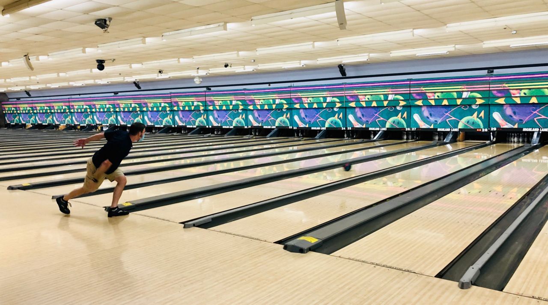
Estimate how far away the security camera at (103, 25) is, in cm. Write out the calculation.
Endpoints: (94, 22), (111, 22)
Actual span: about 29.0 cm
Span in pixels = 111 - 94 = 17 px
Focal length: about 460 px
Distance = focal length * actual span / span in pixels = 460 * 29.0 / 17 = 784.7 cm
